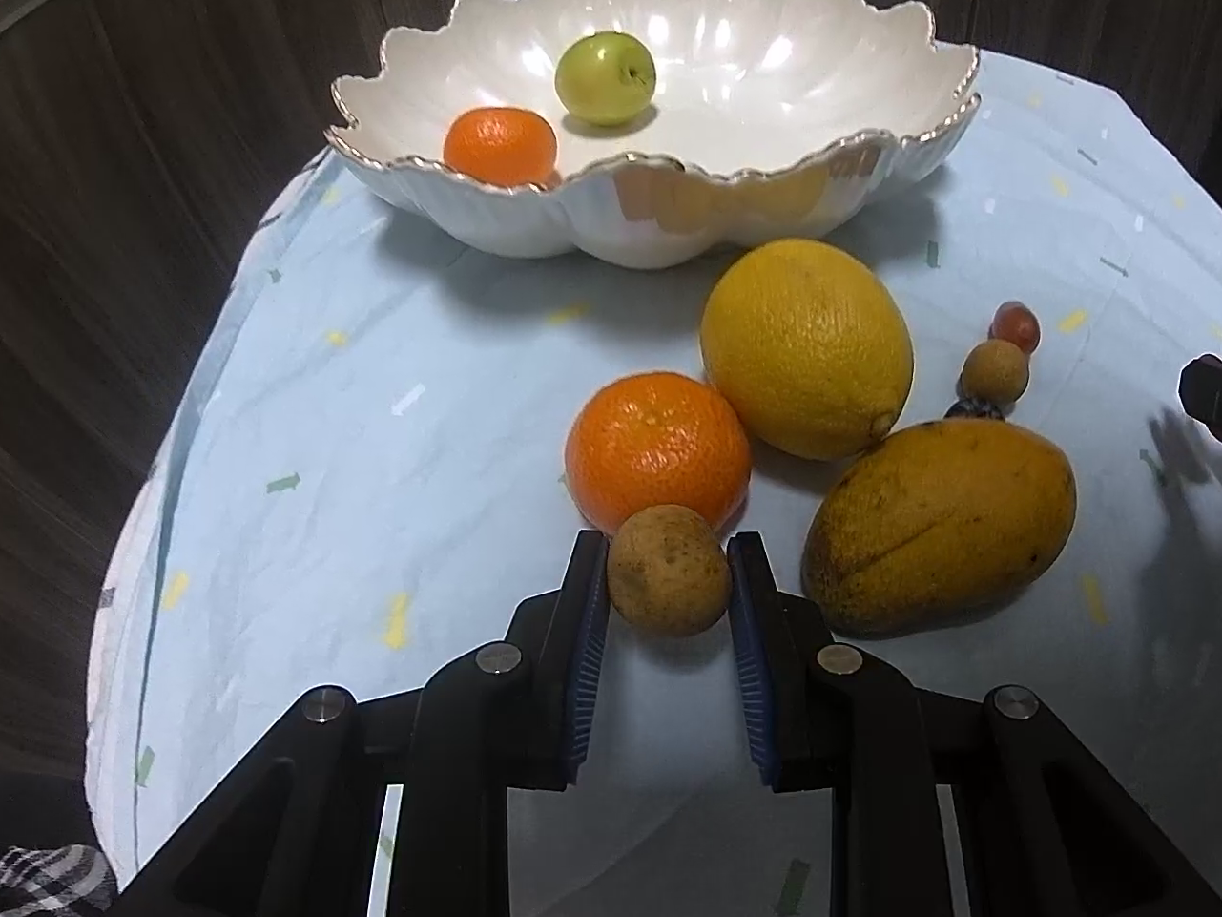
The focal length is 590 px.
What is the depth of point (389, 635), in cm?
13.4
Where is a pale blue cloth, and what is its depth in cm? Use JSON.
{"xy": [401, 369], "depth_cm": 18.8}
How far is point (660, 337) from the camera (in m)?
0.191
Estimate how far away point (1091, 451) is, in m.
0.156
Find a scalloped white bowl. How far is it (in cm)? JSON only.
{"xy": [798, 102], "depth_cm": 28.0}
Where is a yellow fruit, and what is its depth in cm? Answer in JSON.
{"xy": [804, 340], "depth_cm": 13.2}
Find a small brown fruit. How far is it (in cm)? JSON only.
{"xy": [666, 568], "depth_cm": 10.2}
